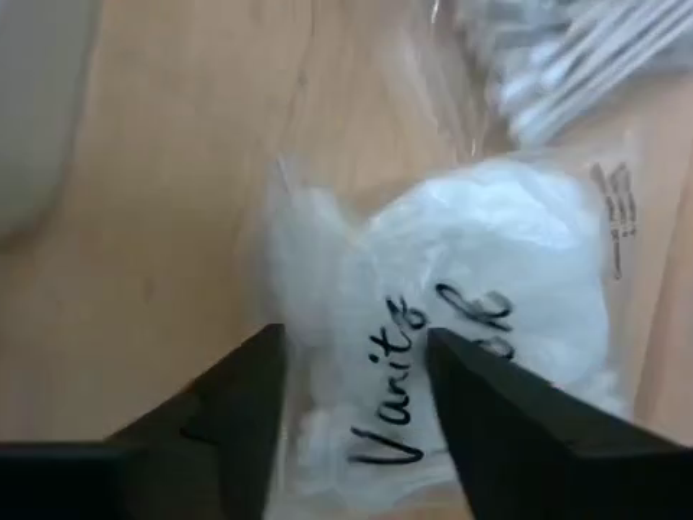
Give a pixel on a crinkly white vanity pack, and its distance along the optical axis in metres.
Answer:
[539,267], 0.107 metres

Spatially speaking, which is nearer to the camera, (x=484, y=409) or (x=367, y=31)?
(x=484, y=409)

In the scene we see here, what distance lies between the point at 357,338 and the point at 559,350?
0.154 ft

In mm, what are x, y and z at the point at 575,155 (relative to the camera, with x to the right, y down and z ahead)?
(67, -31, 141)

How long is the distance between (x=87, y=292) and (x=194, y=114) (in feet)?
0.169

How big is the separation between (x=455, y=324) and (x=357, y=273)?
0.024 meters

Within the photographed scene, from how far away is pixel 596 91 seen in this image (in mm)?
131

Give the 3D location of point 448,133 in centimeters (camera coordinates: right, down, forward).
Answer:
(2.8, -3.5, 13.1)

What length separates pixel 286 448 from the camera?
112 millimetres

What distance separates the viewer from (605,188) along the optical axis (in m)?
0.144

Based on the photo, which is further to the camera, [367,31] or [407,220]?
[367,31]

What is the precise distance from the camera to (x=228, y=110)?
11.8 centimetres

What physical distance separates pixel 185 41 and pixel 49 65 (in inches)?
1.29

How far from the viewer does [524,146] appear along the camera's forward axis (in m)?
0.133

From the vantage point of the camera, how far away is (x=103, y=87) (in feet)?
0.363

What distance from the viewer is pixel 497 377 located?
79 mm

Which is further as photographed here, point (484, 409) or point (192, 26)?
point (192, 26)

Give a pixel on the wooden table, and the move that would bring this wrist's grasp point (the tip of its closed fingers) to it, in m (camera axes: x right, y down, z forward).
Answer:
(168, 233), offset (-0.047, -0.027, 0.005)

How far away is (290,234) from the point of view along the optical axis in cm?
11.8
